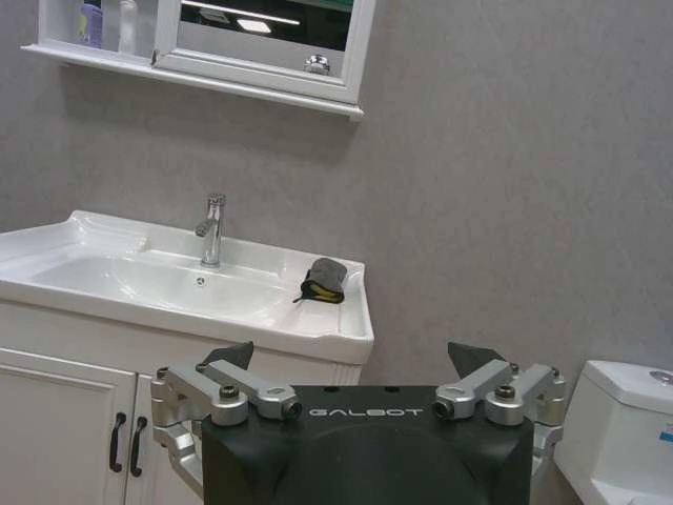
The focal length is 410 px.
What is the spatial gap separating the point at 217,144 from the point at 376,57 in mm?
464

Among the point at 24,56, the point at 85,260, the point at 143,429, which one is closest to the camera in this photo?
the point at 143,429

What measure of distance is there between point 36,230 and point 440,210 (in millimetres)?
990

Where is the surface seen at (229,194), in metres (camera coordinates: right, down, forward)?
(-0.271, -0.162, 1.100)

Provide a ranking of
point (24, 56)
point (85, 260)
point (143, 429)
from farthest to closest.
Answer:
point (24, 56)
point (85, 260)
point (143, 429)

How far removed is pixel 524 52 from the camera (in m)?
1.007

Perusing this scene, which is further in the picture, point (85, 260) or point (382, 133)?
point (382, 133)

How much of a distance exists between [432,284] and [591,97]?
617 millimetres

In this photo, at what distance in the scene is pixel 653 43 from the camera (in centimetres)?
99.4

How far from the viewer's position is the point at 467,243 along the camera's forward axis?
110.7 centimetres

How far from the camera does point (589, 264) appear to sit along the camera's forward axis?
1.106m

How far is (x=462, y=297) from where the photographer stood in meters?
1.139

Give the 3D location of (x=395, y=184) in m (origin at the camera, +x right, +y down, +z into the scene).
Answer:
(0.171, -0.184, 1.082)

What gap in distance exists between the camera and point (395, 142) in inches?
41.75

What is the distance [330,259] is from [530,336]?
0.610m

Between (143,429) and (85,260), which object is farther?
(85,260)

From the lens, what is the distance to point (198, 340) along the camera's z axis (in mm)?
687

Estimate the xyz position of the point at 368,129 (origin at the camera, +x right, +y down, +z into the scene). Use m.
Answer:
(0.097, -0.321, 1.056)

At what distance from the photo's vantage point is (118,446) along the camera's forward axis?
0.740 m

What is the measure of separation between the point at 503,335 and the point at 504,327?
0.87 inches

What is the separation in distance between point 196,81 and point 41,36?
0.374 metres

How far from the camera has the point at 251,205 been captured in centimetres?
110.5

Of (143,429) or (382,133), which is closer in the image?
(143,429)
